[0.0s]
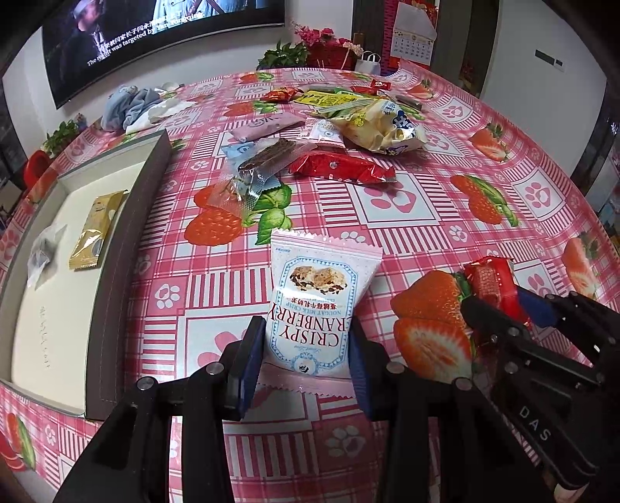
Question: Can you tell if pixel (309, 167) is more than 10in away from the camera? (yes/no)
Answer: no

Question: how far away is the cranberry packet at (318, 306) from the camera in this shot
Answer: 4.2in from the camera.

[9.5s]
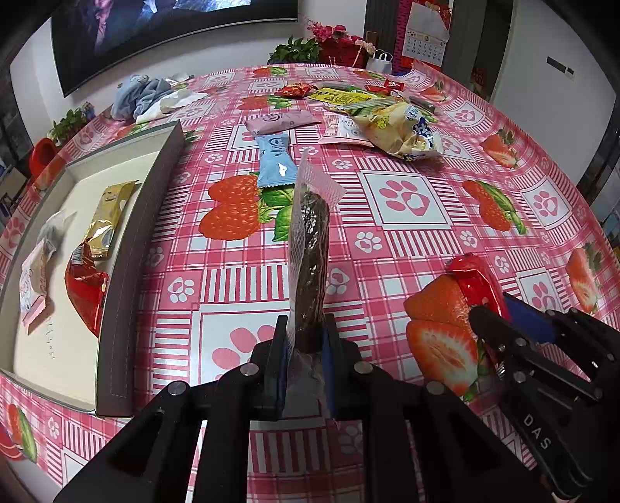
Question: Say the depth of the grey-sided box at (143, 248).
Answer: Roughly 5.7in.

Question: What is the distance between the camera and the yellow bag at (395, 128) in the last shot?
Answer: The yellow bag at (395, 128) in the last shot sits about 7.8in away.

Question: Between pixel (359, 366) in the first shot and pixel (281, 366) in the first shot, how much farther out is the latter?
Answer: Pixel (281, 366) in the first shot is 0.9in farther back.

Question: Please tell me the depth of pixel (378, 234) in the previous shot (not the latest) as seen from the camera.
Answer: Depth: 6.5in.

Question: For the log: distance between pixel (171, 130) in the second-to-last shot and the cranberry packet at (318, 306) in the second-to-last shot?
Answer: Around 13.8in, point to point.

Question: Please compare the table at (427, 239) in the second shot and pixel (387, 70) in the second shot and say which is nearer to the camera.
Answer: The table at (427, 239) in the second shot.

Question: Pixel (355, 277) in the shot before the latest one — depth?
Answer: Roughly 4.4in from the viewpoint.

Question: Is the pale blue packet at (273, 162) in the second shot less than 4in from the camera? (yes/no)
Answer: no

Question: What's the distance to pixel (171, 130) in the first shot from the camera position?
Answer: About 11.0in.

